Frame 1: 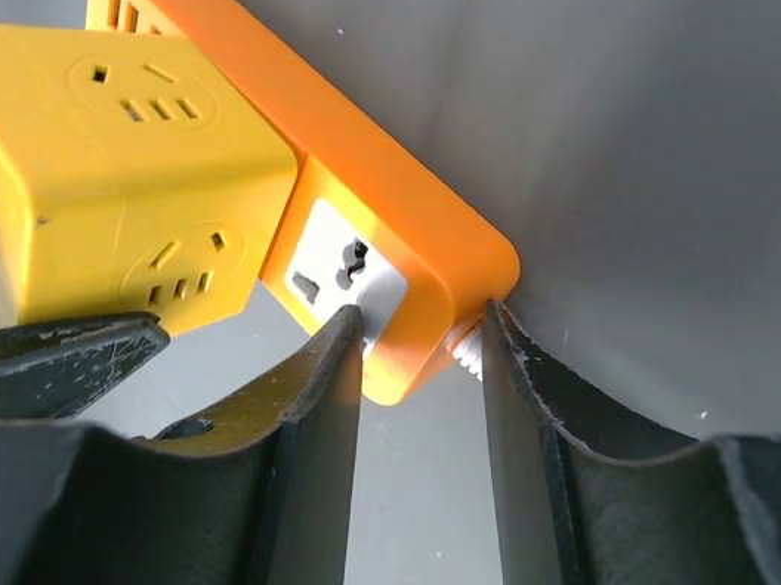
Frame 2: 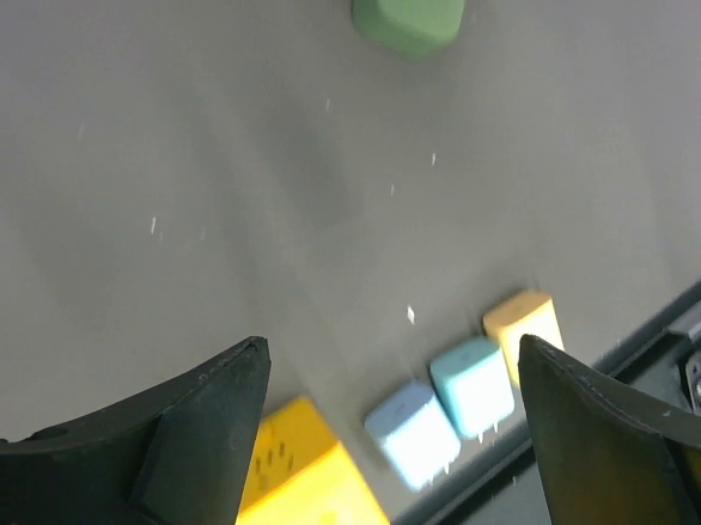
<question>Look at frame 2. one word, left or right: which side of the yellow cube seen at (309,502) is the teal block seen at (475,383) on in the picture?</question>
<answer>right</answer>
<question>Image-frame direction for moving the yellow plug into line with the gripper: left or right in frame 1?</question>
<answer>right</answer>
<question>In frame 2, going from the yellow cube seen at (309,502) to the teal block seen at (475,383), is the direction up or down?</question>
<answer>up</answer>
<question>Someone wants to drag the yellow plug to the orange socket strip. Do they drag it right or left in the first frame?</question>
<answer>right</answer>
